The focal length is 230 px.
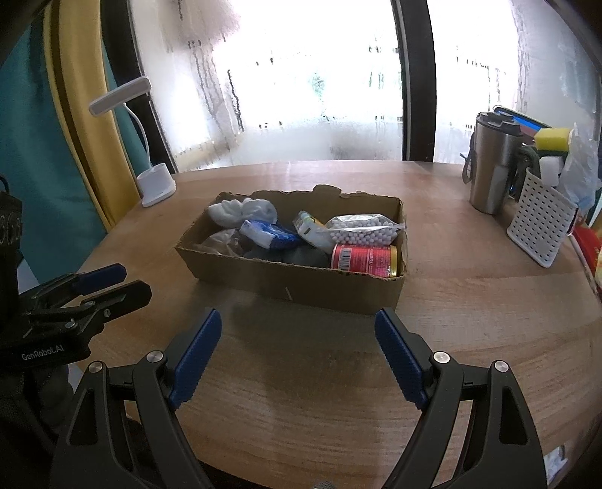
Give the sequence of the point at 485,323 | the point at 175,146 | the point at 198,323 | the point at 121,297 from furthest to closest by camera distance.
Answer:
the point at 175,146 > the point at 485,323 > the point at 121,297 > the point at 198,323

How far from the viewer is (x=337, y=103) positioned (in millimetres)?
486

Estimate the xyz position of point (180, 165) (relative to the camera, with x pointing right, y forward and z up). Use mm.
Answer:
(-416, 708, 283)

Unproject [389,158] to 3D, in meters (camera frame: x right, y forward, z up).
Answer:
(0.242, 0.555, 0.231)

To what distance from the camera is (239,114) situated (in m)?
0.548

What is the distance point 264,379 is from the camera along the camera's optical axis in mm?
195

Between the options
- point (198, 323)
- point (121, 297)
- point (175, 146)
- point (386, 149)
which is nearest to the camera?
point (198, 323)

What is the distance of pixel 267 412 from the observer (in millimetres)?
170

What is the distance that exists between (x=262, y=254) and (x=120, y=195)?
20.34 inches

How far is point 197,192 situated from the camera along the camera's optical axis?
20.31 inches

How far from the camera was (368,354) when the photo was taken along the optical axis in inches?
7.79

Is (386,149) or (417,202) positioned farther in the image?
(386,149)

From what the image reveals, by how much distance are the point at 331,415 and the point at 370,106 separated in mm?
594

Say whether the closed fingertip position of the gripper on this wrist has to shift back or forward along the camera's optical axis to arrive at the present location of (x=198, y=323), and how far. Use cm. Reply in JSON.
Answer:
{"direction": "back", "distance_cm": 3.4}

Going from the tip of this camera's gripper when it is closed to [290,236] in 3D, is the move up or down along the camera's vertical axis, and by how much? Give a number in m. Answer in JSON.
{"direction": "up", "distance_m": 0.047}

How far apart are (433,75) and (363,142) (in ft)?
0.858

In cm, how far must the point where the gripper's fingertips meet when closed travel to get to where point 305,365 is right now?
10.5

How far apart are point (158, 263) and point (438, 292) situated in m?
0.415

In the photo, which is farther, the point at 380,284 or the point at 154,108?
the point at 154,108

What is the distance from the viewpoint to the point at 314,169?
1.655 feet

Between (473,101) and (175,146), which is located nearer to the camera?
(473,101)

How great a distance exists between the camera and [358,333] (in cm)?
21.6

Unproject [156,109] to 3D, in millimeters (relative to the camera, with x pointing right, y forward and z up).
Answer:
(-473, 566, 454)

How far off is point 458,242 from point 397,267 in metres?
0.157

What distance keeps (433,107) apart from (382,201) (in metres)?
0.349

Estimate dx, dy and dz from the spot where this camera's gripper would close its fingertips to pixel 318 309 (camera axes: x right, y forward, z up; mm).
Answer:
(20, 114, -32)

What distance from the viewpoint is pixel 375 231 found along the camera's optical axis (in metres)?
0.222
